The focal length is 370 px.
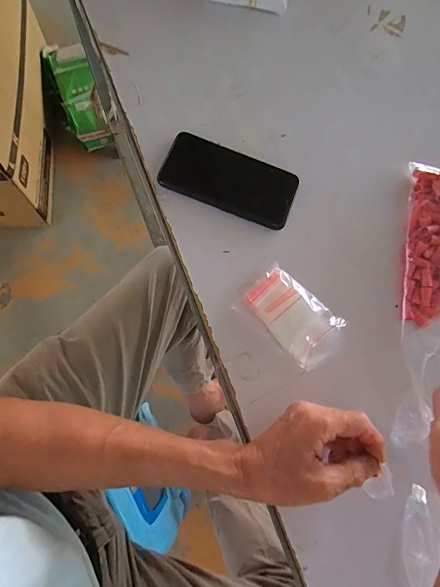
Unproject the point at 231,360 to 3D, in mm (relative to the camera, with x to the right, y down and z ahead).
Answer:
(13, 72, 396)

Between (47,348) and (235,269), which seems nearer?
(235,269)

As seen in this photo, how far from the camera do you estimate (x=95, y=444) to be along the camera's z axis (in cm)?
31.7

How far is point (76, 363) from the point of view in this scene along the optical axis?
0.515m

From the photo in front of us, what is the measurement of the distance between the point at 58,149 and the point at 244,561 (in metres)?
1.335

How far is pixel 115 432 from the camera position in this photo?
1.073 feet

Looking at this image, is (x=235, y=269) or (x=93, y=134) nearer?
(x=235, y=269)

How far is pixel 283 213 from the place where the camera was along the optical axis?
0.440 meters

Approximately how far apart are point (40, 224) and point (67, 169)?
10.48 inches

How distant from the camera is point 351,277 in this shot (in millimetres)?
440

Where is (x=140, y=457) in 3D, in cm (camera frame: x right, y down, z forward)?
(-6.9, 14.3, 32.1)

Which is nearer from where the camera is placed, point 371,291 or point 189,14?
point 371,291

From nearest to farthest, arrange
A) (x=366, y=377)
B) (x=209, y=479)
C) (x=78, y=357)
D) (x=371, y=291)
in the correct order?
1. (x=209, y=479)
2. (x=366, y=377)
3. (x=371, y=291)
4. (x=78, y=357)

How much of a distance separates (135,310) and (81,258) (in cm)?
69.9

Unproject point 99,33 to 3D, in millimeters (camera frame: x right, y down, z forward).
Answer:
(-163, -352, 499)

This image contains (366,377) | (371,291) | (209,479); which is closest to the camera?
(209,479)

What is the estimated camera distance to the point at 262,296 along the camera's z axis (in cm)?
40.4

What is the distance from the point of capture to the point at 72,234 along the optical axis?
1.185m

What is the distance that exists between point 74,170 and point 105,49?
92.6 cm

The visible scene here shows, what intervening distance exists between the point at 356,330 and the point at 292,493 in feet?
0.642

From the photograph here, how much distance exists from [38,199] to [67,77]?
17.99 inches

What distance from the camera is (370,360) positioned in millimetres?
407

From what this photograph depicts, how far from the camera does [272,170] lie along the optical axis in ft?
1.471
